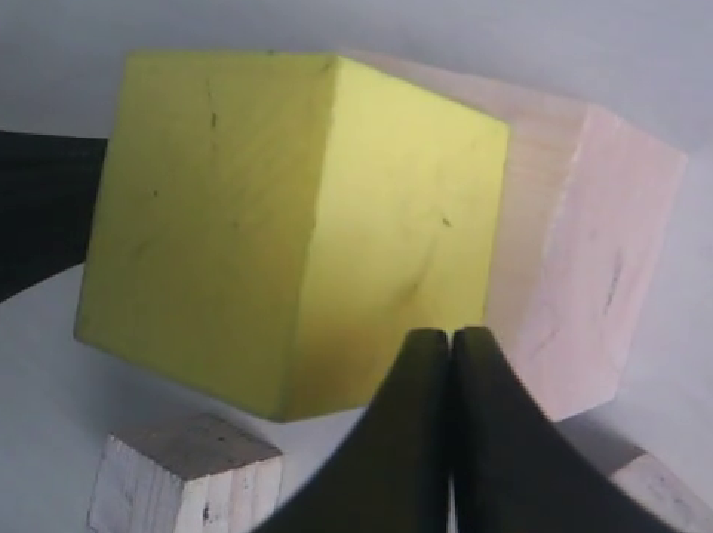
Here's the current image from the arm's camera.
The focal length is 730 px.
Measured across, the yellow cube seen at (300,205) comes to 82 mm.
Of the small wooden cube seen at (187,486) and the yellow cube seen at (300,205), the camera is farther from the small wooden cube.
